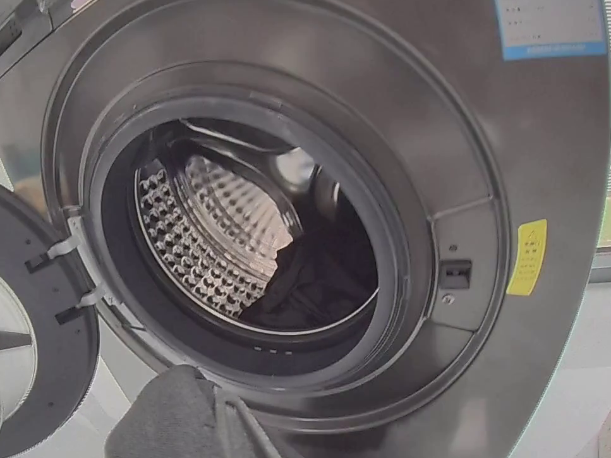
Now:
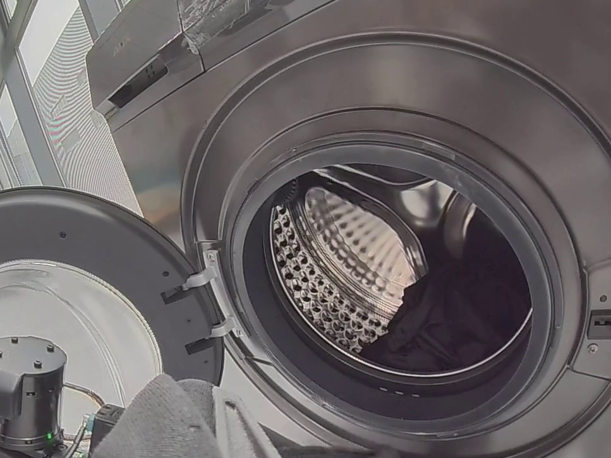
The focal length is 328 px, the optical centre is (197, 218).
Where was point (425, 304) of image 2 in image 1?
[296, 264]
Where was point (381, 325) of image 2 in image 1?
[259, 288]
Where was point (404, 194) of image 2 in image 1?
[278, 161]
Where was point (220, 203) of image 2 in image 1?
[78, 168]
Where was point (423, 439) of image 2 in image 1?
[297, 394]
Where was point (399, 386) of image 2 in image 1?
[272, 345]
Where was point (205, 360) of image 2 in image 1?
[78, 329]
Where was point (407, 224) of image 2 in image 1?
[282, 190]
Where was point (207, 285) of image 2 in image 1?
[74, 253]
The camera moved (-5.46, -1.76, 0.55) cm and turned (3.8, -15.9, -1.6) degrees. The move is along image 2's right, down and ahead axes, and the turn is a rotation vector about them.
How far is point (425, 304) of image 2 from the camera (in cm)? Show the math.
Match in image 1: (296, 264)
Lens distortion: too large to triangulate
Depth by eye ~ 38.8 cm
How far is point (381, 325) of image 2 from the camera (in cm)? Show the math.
Match in image 1: (259, 288)
Lens distortion: too large to triangulate
Depth by eye ~ 47.6 cm
